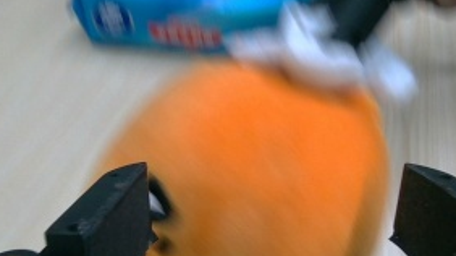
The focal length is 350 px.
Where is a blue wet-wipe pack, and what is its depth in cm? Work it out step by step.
Location: (165, 7)
Edges: (73, 8), (278, 8)
Apparent size = 278 - 73 = 205 px
Physical size: about 17.1 cm
Depth = focal length * physical size / apparent size = 350 * 17.1 / 205 = 29.2 cm
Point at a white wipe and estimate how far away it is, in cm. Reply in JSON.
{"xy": [322, 62], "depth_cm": 12.3}
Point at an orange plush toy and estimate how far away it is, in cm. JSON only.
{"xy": [261, 148], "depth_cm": 12.1}
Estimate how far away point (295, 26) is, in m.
0.132
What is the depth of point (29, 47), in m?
0.316
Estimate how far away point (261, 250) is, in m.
0.114
